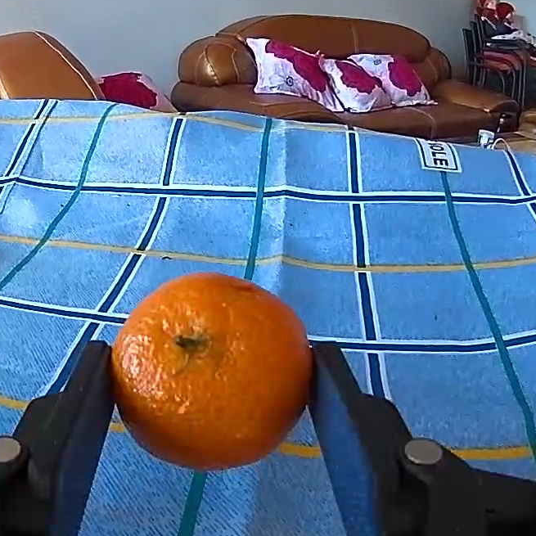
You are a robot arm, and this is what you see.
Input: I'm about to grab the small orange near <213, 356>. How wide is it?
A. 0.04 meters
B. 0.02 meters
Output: A
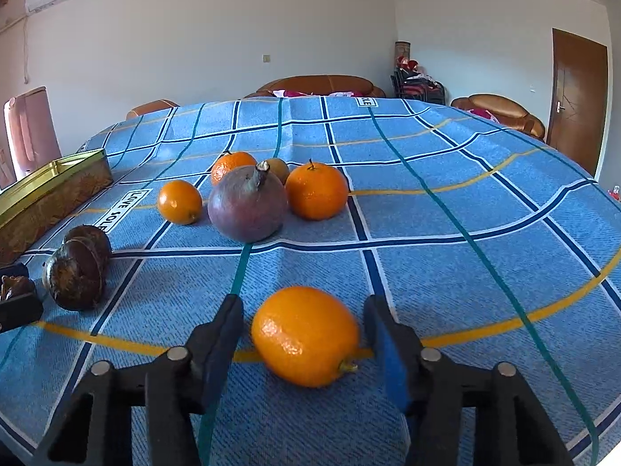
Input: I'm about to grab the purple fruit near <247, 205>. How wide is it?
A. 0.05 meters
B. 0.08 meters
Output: A
